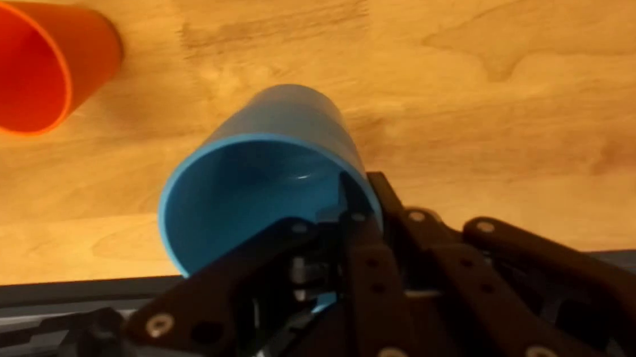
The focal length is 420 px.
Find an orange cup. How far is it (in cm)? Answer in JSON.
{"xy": [86, 43], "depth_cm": 26.2}
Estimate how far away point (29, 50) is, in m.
0.307
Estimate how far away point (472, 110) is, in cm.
30.1
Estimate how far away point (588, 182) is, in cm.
31.5
